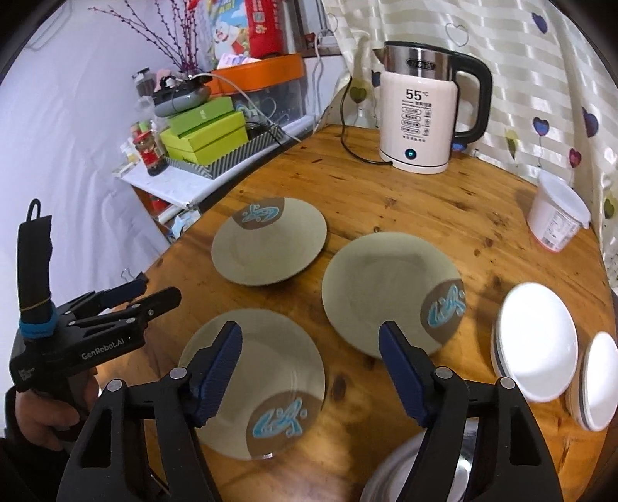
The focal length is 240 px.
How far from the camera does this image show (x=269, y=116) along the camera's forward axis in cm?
55.5

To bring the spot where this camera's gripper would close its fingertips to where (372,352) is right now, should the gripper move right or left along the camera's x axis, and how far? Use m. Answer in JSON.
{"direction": "right", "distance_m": 0.054}

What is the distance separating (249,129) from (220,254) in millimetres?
387

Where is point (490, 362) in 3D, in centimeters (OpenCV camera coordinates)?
(18.2, 10.1, 17.0)

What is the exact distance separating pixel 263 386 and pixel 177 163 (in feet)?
1.95

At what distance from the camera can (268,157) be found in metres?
0.55

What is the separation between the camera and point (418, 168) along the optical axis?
14.47 inches

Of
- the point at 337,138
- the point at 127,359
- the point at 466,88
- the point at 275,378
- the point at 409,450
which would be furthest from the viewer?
the point at 337,138

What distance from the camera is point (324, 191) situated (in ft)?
1.20

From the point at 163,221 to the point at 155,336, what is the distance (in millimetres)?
774

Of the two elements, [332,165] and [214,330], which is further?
[332,165]

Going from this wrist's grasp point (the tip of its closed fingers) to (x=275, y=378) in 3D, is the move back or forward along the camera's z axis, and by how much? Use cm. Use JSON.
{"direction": "forward", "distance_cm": 6.8}

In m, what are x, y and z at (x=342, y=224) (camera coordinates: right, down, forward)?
(0.046, -0.050, 0.313)

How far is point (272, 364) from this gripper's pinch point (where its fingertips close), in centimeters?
10.3

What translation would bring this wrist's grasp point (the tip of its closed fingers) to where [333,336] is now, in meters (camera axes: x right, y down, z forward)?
(0.023, 0.036, 0.092)

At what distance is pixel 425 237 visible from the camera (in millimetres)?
280

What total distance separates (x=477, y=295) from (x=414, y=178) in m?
0.23

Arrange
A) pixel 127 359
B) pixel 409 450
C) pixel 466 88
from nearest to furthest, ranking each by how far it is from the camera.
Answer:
pixel 409 450
pixel 127 359
pixel 466 88

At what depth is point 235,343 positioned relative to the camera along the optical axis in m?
0.10

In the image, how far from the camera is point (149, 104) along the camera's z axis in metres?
0.51

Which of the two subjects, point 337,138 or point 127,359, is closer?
point 127,359

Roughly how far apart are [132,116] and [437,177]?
1.12 metres

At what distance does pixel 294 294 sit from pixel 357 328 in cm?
8.1

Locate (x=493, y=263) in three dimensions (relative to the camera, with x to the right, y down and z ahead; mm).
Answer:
(238, 2, 238)

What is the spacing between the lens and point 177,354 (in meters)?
0.23

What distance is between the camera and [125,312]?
0.423 feet
